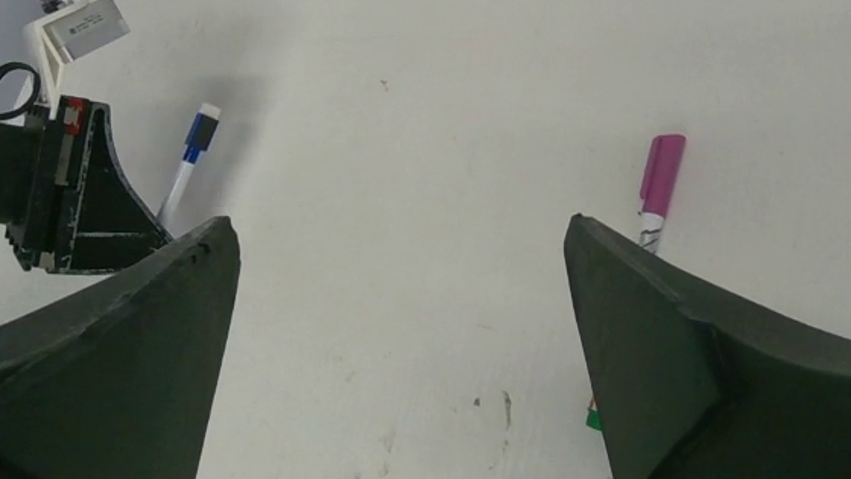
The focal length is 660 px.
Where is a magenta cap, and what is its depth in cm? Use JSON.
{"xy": [670, 143], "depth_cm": 31.2}
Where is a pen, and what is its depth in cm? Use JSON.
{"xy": [205, 123], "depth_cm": 45.0}
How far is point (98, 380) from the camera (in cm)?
8.2
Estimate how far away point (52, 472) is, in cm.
7.1
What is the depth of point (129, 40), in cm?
62.0
